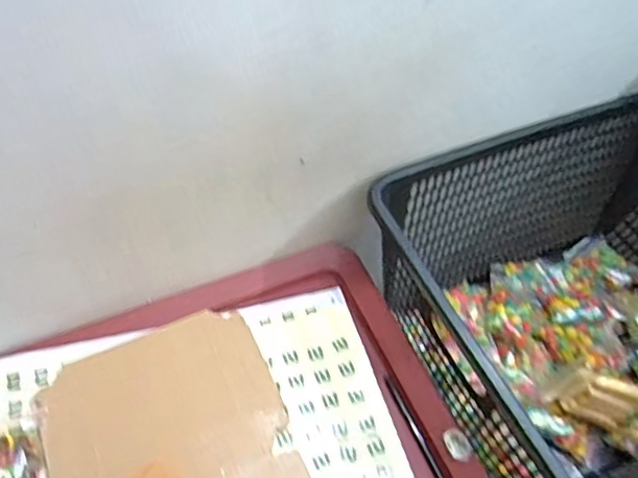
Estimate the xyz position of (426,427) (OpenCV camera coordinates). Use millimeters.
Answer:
(119, 210, 692)

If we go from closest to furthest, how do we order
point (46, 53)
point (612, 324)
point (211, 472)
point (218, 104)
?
point (46, 53), point (218, 104), point (211, 472), point (612, 324)

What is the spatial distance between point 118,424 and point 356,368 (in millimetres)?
281

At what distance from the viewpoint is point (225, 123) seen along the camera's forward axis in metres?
0.546

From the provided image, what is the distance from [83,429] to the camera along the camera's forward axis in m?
0.650

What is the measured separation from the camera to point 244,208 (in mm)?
663

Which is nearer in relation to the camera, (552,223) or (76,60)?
(76,60)

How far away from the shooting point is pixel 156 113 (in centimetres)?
49.4

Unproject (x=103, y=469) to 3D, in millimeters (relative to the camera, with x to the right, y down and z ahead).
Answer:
(-231, 244, 629)

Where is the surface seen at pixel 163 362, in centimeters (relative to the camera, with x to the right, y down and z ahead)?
(-18.9, 14.7, 70.6)

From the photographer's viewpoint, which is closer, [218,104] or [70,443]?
[218,104]

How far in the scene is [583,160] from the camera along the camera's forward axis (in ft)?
3.280

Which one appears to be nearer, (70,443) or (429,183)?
(70,443)

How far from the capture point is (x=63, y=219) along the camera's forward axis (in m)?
0.557

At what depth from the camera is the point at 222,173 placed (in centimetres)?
60.4

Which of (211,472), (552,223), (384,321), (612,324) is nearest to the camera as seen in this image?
(211,472)

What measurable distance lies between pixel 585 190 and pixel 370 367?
547 mm

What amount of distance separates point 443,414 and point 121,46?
0.522m

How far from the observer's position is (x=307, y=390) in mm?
702

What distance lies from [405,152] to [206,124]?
261 mm

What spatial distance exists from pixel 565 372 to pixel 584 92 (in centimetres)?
39.8

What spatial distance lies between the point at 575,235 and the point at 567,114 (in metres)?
0.255

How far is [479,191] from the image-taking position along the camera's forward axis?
3.239 ft
